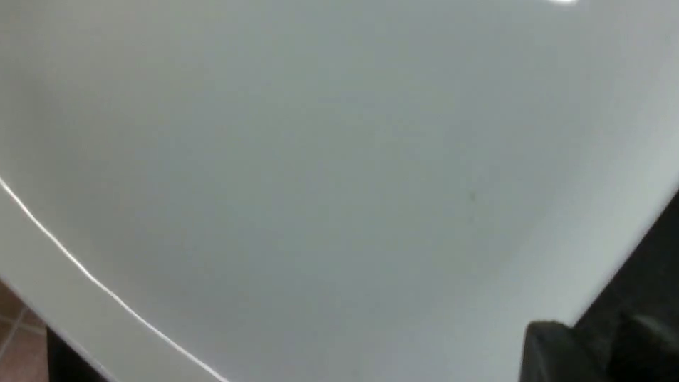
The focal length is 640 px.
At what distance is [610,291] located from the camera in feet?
1.07

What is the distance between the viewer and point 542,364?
92 millimetres

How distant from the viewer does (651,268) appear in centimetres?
32.7

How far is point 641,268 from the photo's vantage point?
328 millimetres

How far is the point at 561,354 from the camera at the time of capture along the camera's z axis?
0.307 feet
